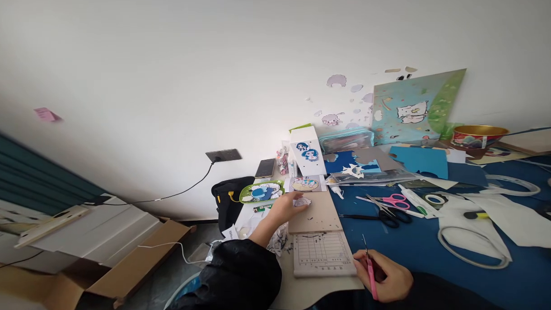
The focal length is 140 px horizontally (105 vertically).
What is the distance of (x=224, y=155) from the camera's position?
32.65 inches

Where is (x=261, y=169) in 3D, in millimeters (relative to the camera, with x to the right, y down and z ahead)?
(-63, 92, 673)

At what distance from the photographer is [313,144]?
1.511 feet

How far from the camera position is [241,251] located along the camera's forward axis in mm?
256

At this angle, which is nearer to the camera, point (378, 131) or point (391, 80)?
point (391, 80)

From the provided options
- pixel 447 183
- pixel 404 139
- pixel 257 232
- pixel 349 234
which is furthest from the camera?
pixel 404 139

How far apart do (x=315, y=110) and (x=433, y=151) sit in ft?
1.562

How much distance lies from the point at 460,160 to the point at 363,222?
1.423 feet

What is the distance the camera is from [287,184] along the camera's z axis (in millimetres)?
525

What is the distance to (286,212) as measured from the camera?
0.320m

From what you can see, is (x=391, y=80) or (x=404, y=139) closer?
(x=391, y=80)

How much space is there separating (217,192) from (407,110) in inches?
41.70

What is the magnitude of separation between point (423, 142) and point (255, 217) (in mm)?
801

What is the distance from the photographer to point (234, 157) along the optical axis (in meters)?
0.830

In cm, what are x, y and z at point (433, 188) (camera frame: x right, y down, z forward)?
(47.6, 13.6, 39.4)

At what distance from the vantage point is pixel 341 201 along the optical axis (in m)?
0.423

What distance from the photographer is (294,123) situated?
0.617 m

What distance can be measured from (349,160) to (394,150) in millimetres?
203

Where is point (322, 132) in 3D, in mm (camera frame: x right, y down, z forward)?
(217, -136, 638)

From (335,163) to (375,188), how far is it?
162 mm

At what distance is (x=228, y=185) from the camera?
82.3 centimetres

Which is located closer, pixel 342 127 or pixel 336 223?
pixel 336 223

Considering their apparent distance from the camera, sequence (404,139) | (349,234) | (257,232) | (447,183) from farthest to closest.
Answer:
(404,139) > (447,183) > (349,234) > (257,232)
